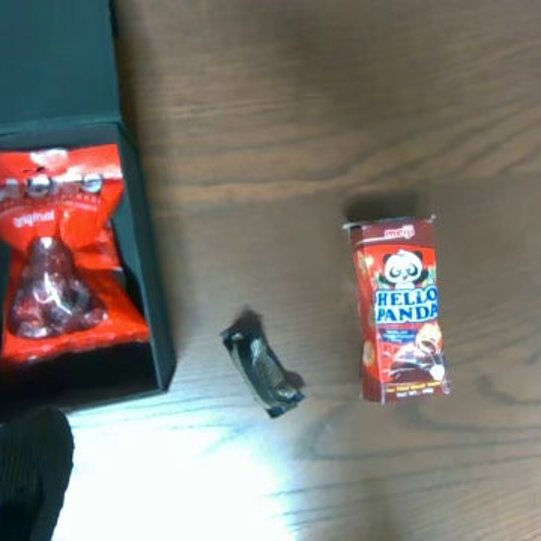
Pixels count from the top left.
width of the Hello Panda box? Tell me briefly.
6.3cm or so.

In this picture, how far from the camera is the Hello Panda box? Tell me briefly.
Looks like 37.7cm.

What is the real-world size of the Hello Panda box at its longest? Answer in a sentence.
It's about 13.9cm long.

